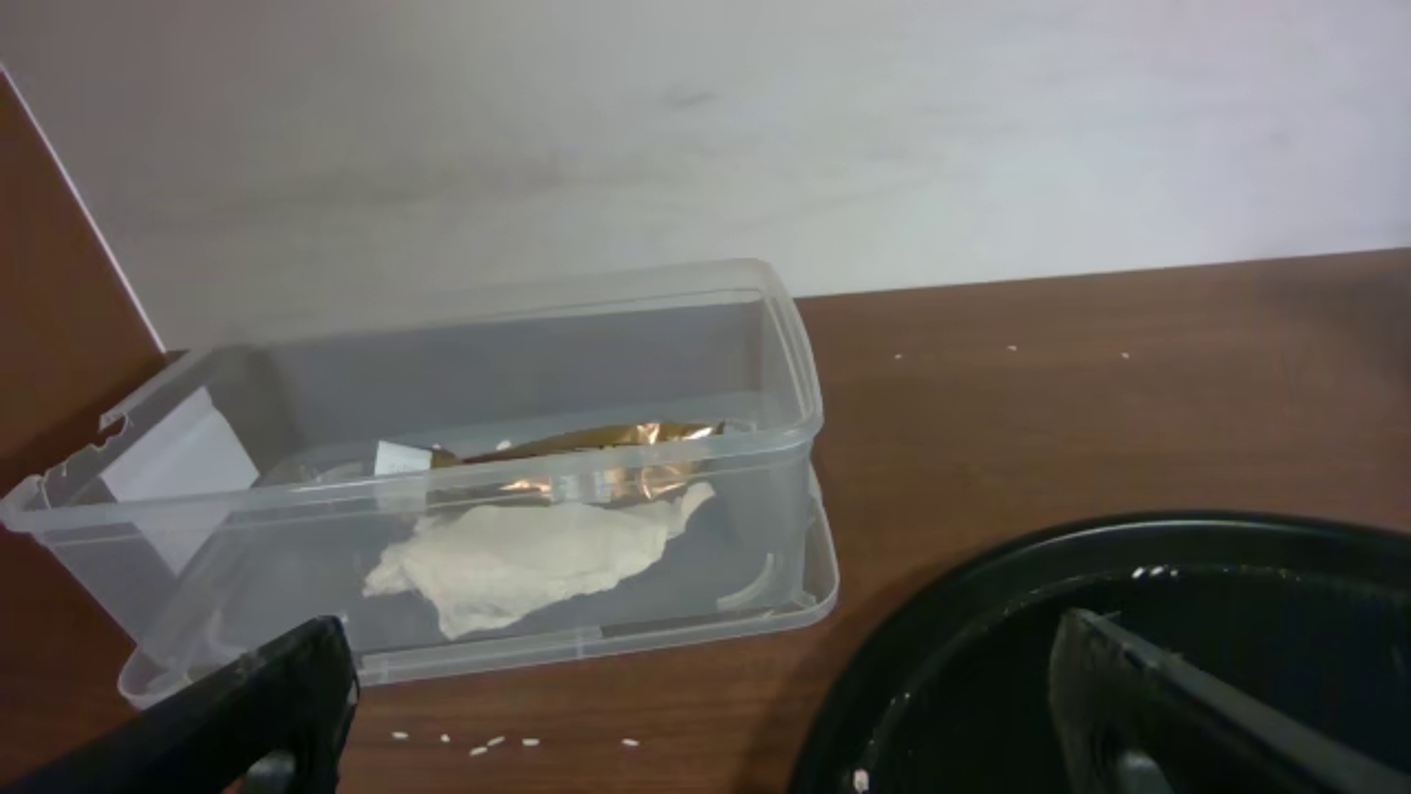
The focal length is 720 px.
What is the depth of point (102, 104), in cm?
55.4
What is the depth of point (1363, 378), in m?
0.431
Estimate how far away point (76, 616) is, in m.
0.369
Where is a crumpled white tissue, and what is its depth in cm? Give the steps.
Pixel: (530, 559)
Edges: (365, 595), (681, 524)
Span in pixels = sqrt((681 - 365)**2 + (595 - 524)**2) = 324 px
Real span ~ 14.0 cm
Depth = focal length * real span / span in pixels = 720 * 14.0 / 324 = 31.1 cm
